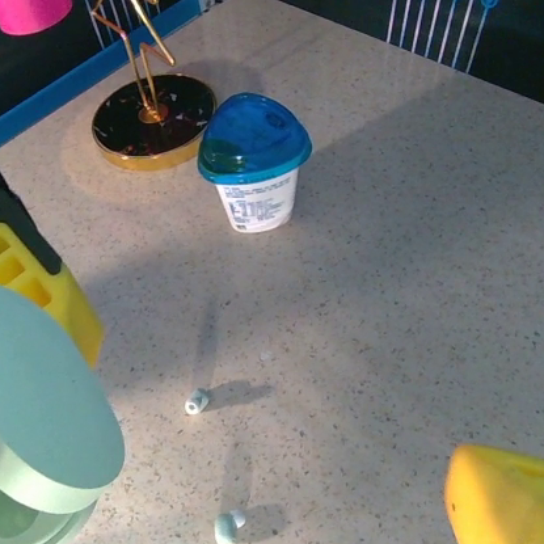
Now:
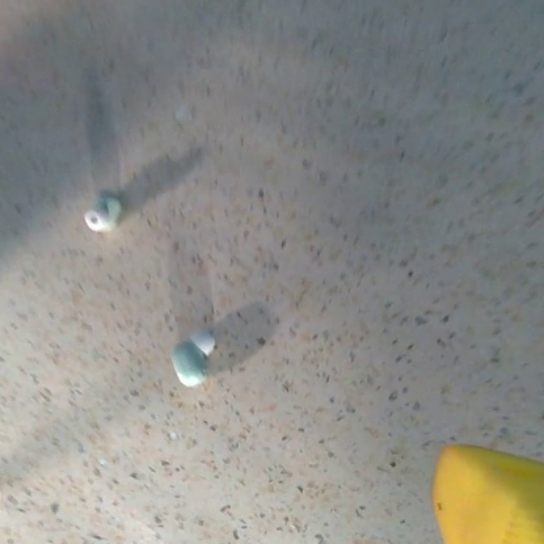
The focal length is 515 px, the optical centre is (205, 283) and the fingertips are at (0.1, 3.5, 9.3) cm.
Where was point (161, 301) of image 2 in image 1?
[215, 478]
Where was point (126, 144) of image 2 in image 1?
[222, 360]
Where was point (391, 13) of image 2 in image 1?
[411, 354]
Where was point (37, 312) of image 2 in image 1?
[123, 449]
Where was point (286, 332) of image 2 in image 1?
[292, 532]
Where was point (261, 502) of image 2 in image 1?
out of view
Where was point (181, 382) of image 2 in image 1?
[216, 540]
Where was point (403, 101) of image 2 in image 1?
[403, 412]
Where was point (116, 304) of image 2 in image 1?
[183, 467]
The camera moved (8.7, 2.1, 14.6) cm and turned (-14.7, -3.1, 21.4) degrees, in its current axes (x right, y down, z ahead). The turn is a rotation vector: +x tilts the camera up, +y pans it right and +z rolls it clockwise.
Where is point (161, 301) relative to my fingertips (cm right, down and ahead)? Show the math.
Same point in image 1: (215, 478)
Lens distortion: small
Without the rotation = (215, 478) rotated by (14.7, 3.1, -21.4) degrees = (284, 320)
Disparity in x = 284 - 161 = 123 px
Pixels from centre = 284 - 205 = 79 px
Depth = (focal length * move right - pixels from centre * move ahead) / disparity = (515 * 8.7 - 79 * 14.6) / 123 = (4480.5 - 1153.4) / 123 = 3327.1 / 123 = 27.0 cm
Right of the camera = (x - centre x) * depth / focal length = (161 - 205) * 27.0 / 515 = -2.3 cm
Down from the camera = (y - centre y) * depth / focal length = (301 - 283) * 27.0 / 515 = 0.9 cm
Offset = (right, down, depth) - fingertips = (-2.3, 0.9, 27.0) - (0.1, 3.5, 9.3) = (-2.4, -2.6, 17.7) cm
Between the fingers? no
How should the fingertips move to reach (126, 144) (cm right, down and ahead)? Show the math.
Same point in image 1: (222, 360)
Lens distortion: small
Without the rotation = (222, 360) rotated by (14.7, 3.1, -21.4) degrees = (252, 213)
Disparity in x = 252 - 126 = 126 px
Pixels from centre = 252 - 205 = 47 px
Depth = (focal length * move right - pixels from centre * move ahead) / disparity = (515 * 8.7 - 47 * 14.6) / 126 = (4480.5 - 686.2) / 126 = 3794.3 / 126 = 30.1 cm
Right of the camera = (x - centre x) * depth / focal length = (126 - 205) * 30.1 / 515 = -4.6 cm
Down from the camera = (y - centre y) * depth / focal length = (144 - 283) * 30.1 / 515 = -8.1 cm
Offset = (right, down, depth) - fingertips = (-4.6, -8.1, 30.1) - (0.1, 3.5, 9.3) = (-4.7, -11.6, 20.8) cm
Between the fingers? no
